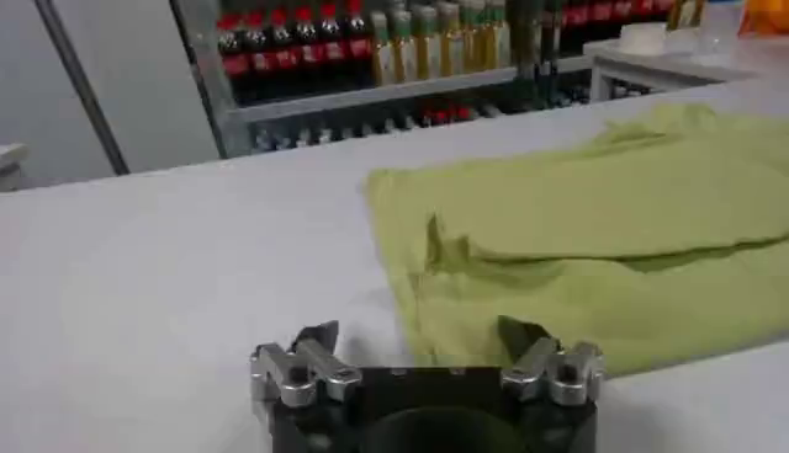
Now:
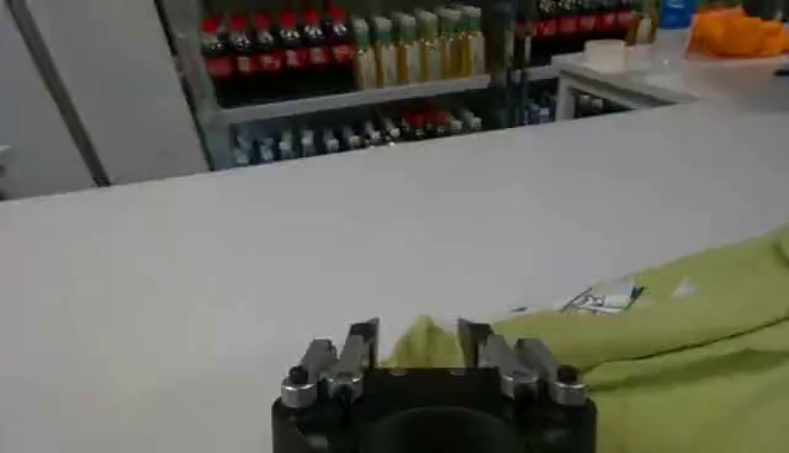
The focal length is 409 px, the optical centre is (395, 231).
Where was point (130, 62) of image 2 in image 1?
[154, 66]
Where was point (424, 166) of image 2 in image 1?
[437, 153]
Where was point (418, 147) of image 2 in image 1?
[432, 133]
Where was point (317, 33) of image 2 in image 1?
[334, 28]
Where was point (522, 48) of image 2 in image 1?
[550, 38]
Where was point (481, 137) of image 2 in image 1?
[503, 122]
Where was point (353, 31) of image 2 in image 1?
[371, 25]
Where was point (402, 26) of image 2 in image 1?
[422, 18]
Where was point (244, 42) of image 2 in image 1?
[260, 39]
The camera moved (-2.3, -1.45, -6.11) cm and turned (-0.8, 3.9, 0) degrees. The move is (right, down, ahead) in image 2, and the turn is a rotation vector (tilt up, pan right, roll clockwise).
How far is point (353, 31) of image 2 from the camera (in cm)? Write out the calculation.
Same point in image 1: (371, 25)
Lens distortion: small
Corrected for the turn = (371, 25) rotated by (0.8, -3.9, 0) degrees = (343, 16)
Shift in y = 16 - 31 = -15 px
Pixels from centre = 16 - 231 = -215 px
Depth = (focal length * move down - pixels from centre * move ahead) / shift = (409 * (-1.45) - (-215) * (-6.11)) / (-15) = (-593.05 - 1313.65) / (-15) = -1906.7 / (-15) = 127.1 cm
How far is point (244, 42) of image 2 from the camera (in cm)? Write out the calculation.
Same point in image 1: (260, 39)
Lens distortion: small
Corrected for the turn = (260, 39) rotated by (0.8, -3.9, 0) degrees = (227, 27)
Shift in x = 227 - 244 = -17 px
Pixels from centre = 227 - 395 = -168 px
Depth = (focal length * move right - pixels from centre * move ahead) / shift = (409 * (-2.3) - (-168) * (-6.11)) / (-17) = (-940.7 - 1026.48) / (-17) = -1967.18 / (-17) = 115.7 cm
